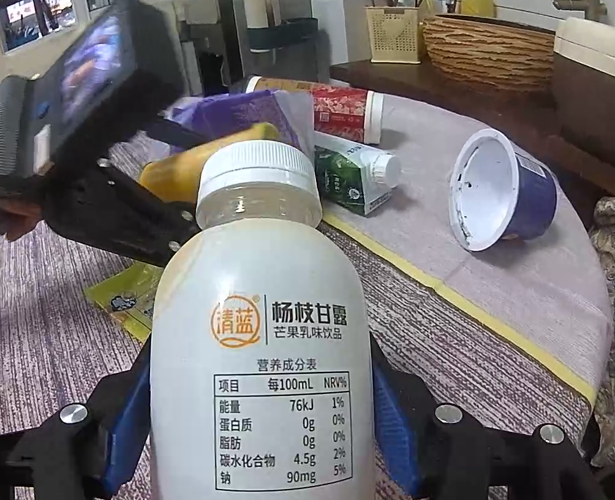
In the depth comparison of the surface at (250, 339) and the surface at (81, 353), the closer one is the surface at (250, 339).
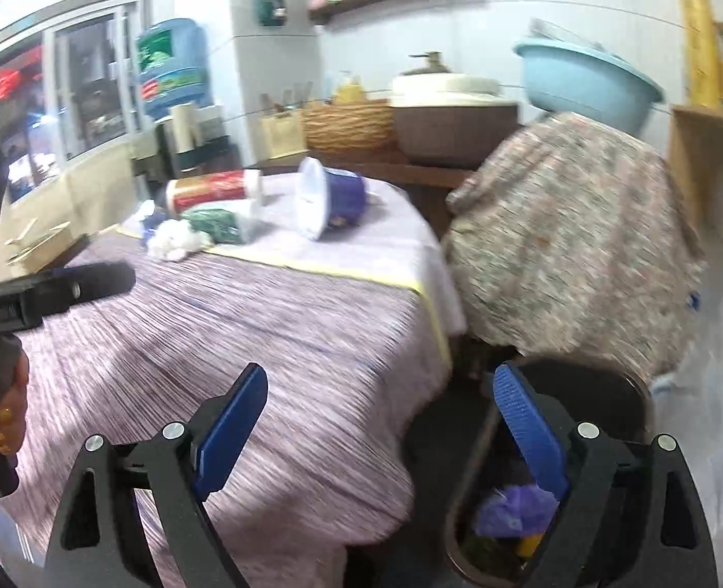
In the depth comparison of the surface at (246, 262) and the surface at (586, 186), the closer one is the surface at (246, 262).
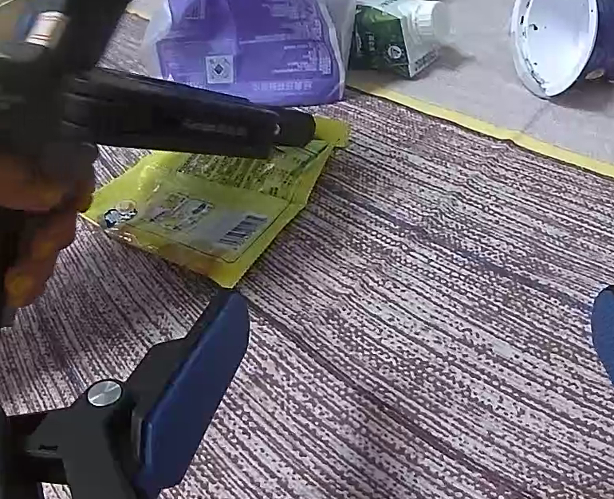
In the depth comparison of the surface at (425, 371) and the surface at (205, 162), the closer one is the surface at (425, 371).
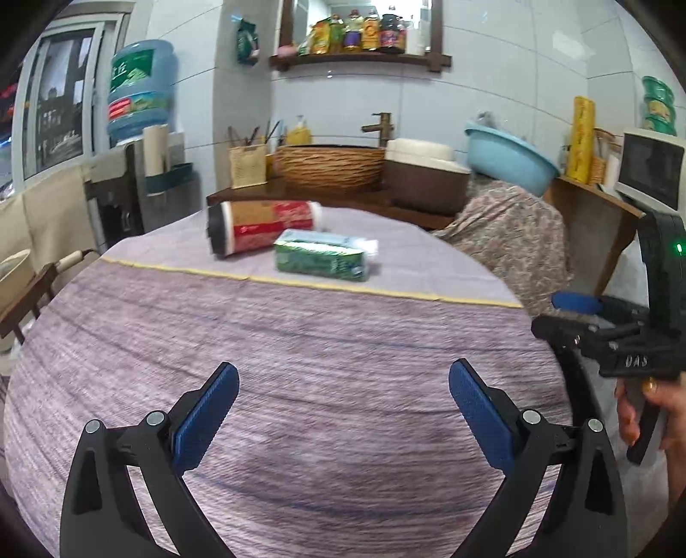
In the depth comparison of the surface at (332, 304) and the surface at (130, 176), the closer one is the surface at (332, 304).
